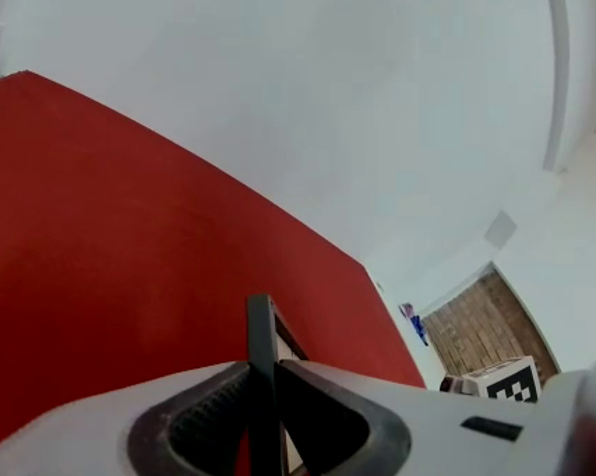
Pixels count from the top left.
Along the optical axis, the point at (237, 154) is offset behind the point at (201, 365) by 0.299 m.
Along the optical axis, the point at (448, 155) is offset behind the point at (250, 145) by 0.208 m.
Along the optical axis, the point at (257, 175) is offset behind the point at (264, 127) by 0.066 m.
The range from the camera to the point at (419, 341) is 0.929 m.
The straight-line distance between the point at (419, 341) and the point at (257, 175) is 1.058 m.
The real-world distance between the point at (448, 155) and the point at (250, 145) is approximately 0.656 m.
